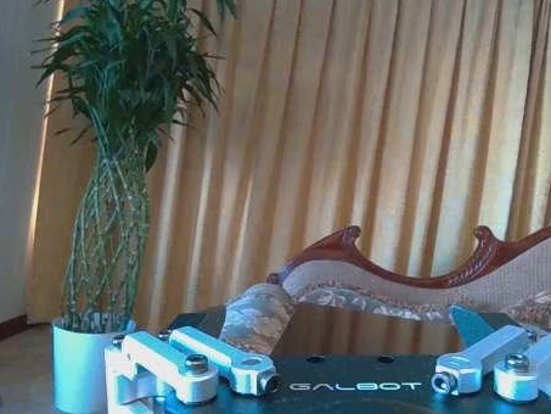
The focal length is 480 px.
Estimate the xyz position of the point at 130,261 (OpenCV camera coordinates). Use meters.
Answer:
(-0.631, 0.237, 2.171)

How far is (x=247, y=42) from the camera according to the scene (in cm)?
267.6

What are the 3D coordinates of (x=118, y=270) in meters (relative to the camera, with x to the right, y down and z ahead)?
(-0.689, 0.282, 2.186)

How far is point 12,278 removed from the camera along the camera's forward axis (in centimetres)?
275.8

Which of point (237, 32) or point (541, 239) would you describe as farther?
point (237, 32)

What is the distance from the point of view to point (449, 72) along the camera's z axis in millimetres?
2507

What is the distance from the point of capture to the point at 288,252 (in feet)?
8.727

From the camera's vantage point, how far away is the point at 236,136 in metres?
2.700

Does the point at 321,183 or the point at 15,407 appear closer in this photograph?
the point at 15,407

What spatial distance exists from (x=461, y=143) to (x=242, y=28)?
4.454ft

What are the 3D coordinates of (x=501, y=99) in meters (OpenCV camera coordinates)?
(1.212, -0.578, 2.464)

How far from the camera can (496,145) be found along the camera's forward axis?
246.7 cm

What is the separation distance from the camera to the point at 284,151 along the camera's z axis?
2662 mm

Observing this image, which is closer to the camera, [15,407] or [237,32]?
[15,407]

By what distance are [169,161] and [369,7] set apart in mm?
1390

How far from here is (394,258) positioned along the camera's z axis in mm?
2565

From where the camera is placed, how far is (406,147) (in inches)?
100.19

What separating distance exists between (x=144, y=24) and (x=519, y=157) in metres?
1.947

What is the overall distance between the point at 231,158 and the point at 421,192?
1.062 metres

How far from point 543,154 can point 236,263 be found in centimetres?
178.1

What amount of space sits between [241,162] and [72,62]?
96.3 centimetres
